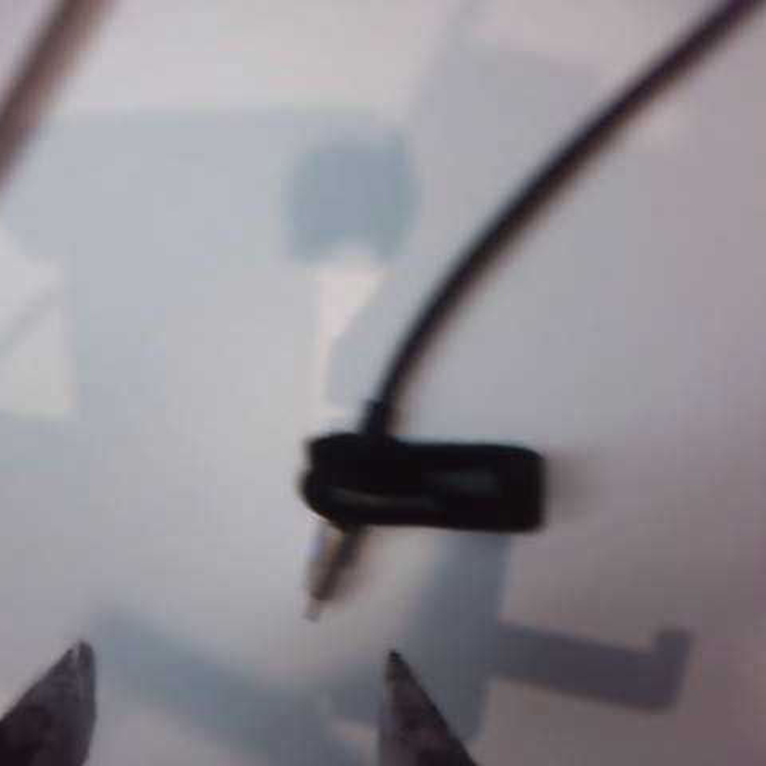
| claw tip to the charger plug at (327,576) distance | 2.5 in |
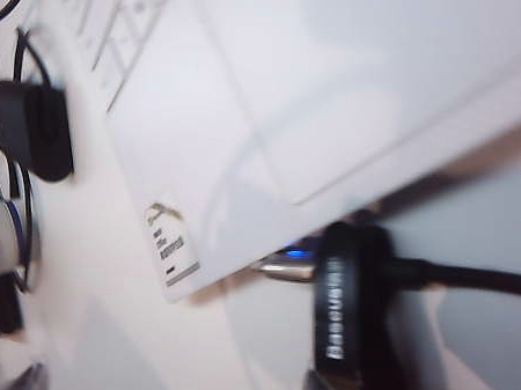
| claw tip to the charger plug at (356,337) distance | 1.6 in |
